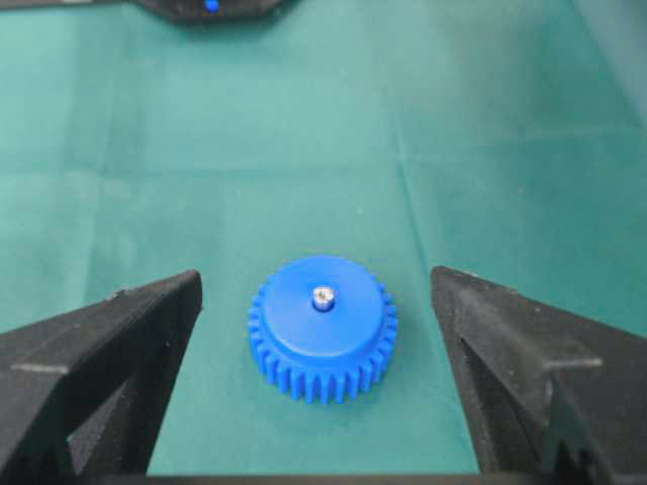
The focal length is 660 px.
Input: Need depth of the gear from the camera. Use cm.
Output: Approximately 37.4 cm.
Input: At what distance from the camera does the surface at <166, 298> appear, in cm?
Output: Approximately 12.8 cm.
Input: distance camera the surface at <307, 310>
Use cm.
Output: Approximately 38.0 cm.
